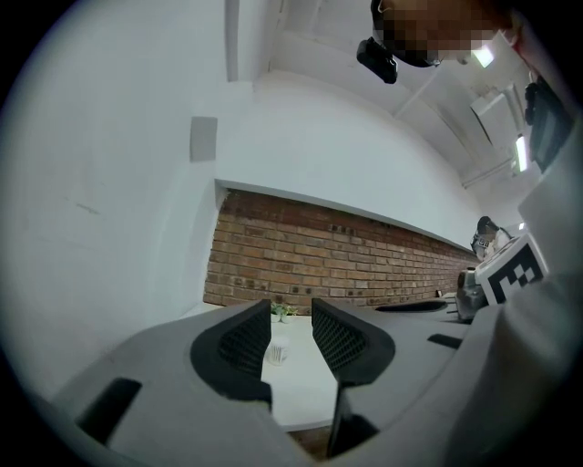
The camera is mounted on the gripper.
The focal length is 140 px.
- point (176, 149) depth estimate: 44.5 centimeters
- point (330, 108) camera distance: 95.8 centimeters
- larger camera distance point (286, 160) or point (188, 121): point (286, 160)
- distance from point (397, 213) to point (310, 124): 91.2 centimeters
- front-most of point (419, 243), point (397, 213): point (397, 213)
